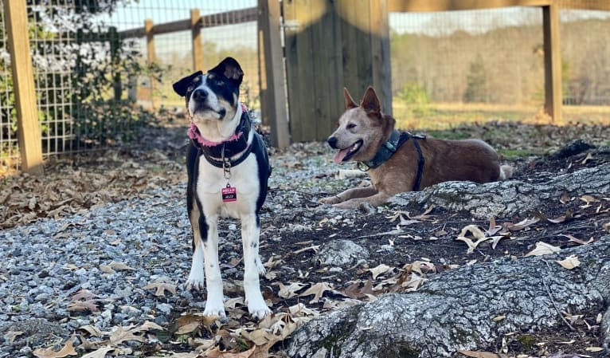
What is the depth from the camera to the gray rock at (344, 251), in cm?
448.0
